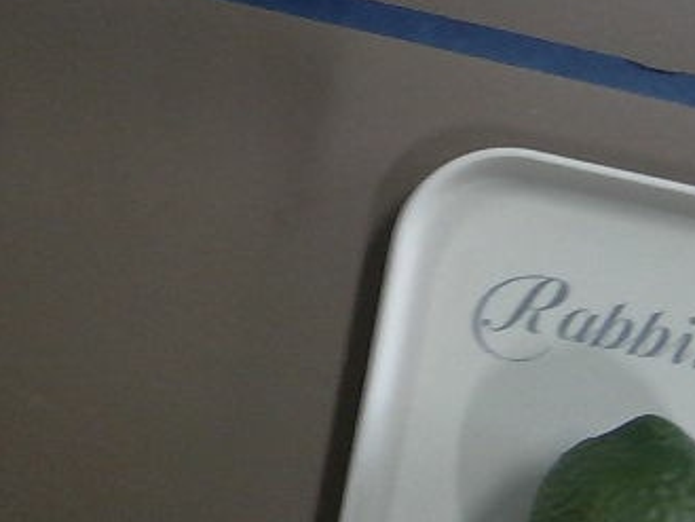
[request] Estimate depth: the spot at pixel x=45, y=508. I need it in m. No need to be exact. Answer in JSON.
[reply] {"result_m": 0.28}
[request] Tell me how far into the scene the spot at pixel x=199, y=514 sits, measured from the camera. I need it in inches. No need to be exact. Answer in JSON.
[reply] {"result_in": 11}
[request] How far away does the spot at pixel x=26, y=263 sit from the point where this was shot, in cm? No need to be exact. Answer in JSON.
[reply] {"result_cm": 28}
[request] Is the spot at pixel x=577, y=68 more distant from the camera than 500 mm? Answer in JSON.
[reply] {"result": false}
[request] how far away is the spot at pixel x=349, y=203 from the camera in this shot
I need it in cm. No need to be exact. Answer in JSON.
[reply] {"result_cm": 28}
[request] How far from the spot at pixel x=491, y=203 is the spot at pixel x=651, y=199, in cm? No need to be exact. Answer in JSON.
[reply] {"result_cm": 4}
